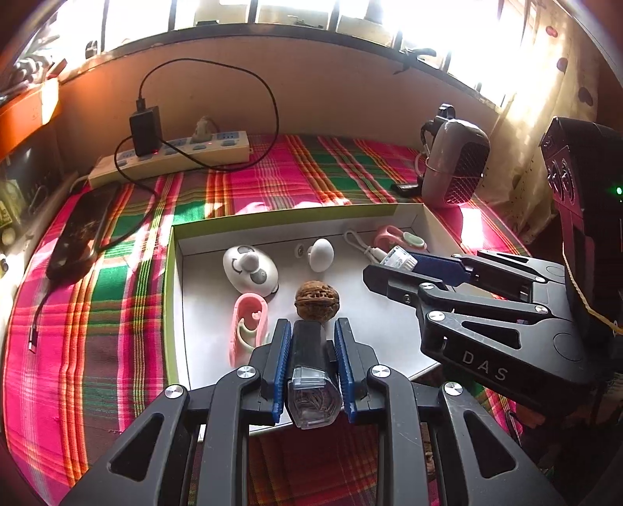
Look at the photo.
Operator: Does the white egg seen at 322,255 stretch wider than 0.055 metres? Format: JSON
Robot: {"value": false}
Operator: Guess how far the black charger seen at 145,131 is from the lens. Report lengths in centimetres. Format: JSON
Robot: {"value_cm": 23.2}
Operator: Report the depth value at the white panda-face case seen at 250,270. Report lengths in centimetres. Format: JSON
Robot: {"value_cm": 15.9}
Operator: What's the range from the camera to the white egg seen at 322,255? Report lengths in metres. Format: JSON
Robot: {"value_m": 0.180}
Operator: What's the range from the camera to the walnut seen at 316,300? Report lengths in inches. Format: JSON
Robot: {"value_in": 5.9}
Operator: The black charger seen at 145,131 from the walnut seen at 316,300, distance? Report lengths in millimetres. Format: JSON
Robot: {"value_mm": 319}
